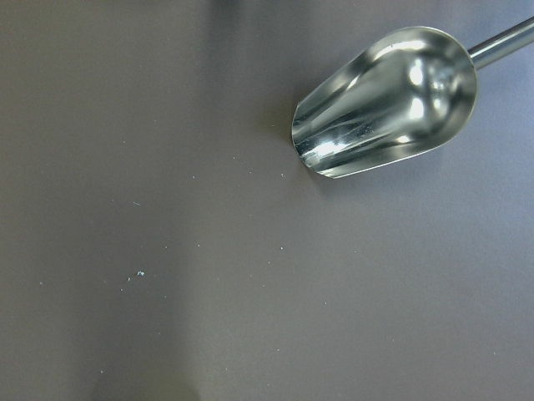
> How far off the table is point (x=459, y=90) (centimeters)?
3.7 cm
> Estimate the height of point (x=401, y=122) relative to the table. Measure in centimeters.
2.6 cm
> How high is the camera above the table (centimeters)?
32.4 cm
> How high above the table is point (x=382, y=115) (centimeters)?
2.5 cm
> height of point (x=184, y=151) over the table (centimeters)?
0.0 cm
